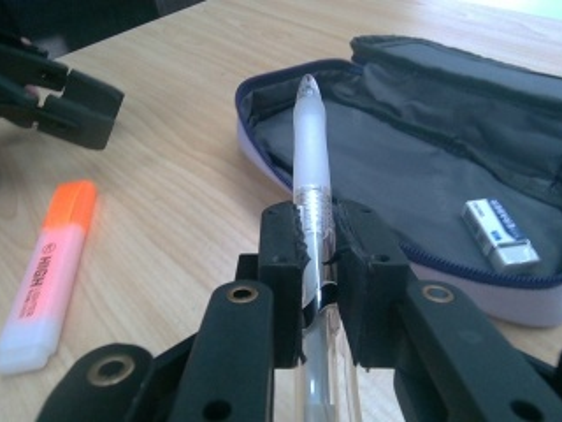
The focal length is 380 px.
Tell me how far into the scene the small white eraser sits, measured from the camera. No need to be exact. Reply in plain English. Close to 7 inches.
